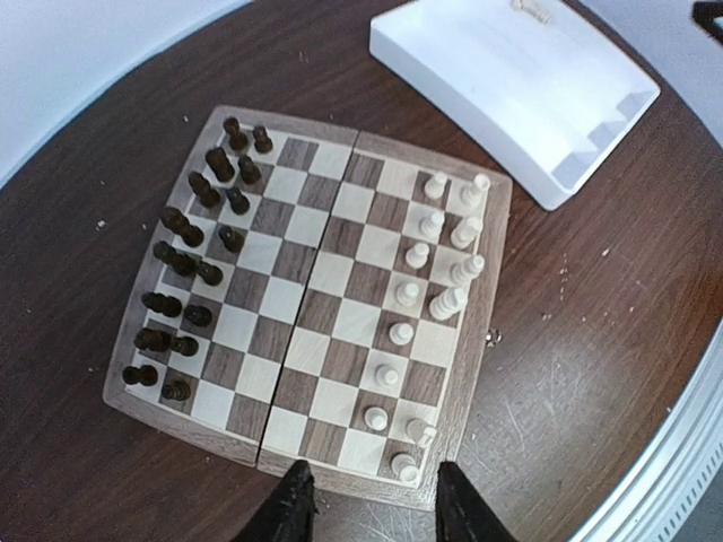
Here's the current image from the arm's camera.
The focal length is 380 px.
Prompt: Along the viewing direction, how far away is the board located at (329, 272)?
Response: It's 287 millimeters away.

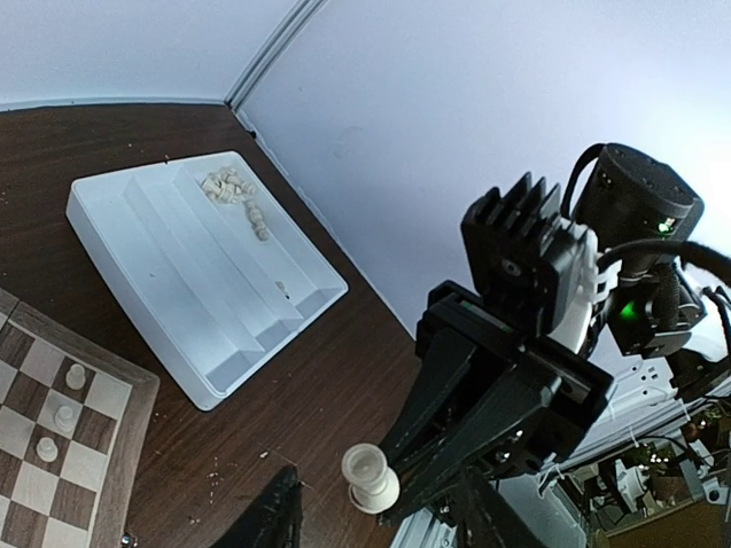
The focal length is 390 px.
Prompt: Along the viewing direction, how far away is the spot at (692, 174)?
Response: It's 437 millimeters away.

